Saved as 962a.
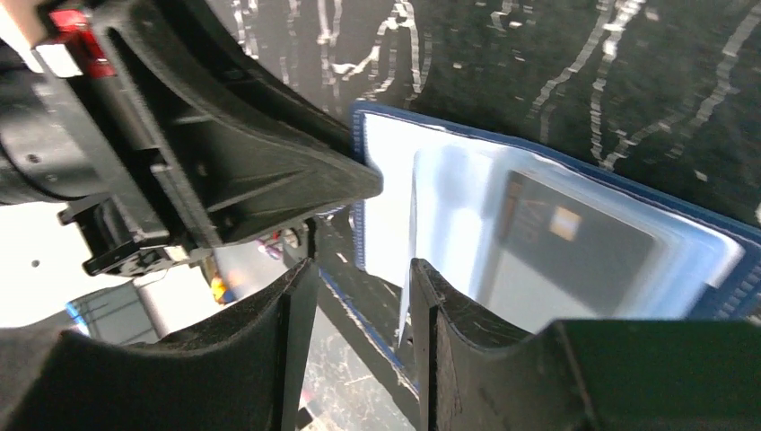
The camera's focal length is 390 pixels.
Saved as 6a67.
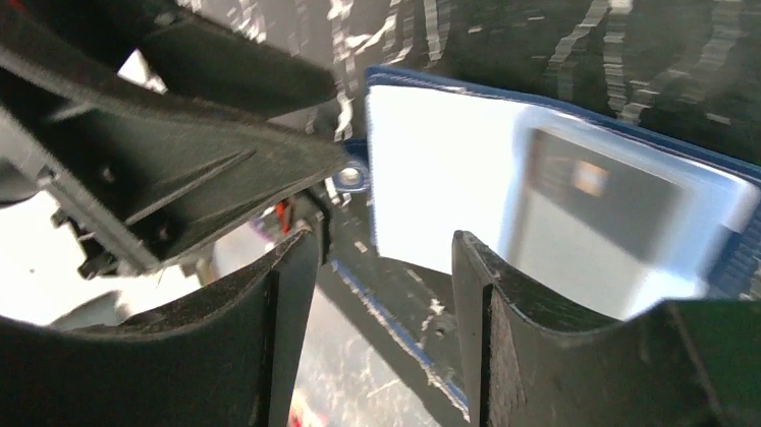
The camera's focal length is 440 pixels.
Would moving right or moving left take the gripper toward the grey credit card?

Right

